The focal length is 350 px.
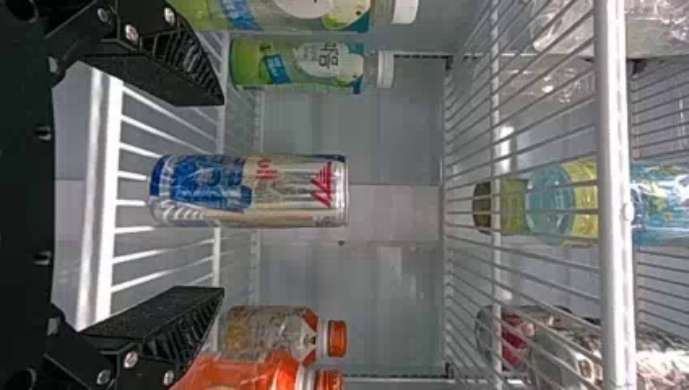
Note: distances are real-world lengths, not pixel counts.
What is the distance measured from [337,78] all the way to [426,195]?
0.746 ft

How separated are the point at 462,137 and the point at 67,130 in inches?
23.26

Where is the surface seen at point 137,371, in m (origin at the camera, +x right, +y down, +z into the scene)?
(-0.067, 0.056, 0.111)

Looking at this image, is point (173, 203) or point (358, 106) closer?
point (173, 203)

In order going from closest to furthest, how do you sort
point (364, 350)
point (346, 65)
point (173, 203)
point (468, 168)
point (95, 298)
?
point (95, 298) < point (173, 203) < point (346, 65) < point (468, 168) < point (364, 350)

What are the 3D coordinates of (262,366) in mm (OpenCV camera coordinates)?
(-58, 115, 234)

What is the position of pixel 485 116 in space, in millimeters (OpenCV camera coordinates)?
(145, -83, 378)

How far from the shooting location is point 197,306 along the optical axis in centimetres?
14.7

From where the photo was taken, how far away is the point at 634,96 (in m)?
0.526

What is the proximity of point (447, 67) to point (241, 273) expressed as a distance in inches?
16.45

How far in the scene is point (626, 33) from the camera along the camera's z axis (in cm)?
24.4

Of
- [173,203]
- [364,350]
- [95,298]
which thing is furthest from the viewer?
[364,350]

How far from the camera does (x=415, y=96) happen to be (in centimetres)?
53.5

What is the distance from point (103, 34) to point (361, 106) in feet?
1.472

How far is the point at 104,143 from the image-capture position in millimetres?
191

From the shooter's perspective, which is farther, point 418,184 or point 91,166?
point 418,184

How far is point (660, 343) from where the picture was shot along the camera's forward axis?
0.247 m

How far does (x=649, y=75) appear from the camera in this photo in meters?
0.506

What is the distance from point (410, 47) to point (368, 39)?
6.4 cm

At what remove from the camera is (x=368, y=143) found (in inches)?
21.04

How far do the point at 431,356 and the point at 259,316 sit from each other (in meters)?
0.283

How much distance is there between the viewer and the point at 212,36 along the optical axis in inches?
13.99

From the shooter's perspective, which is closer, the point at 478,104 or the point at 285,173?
the point at 285,173
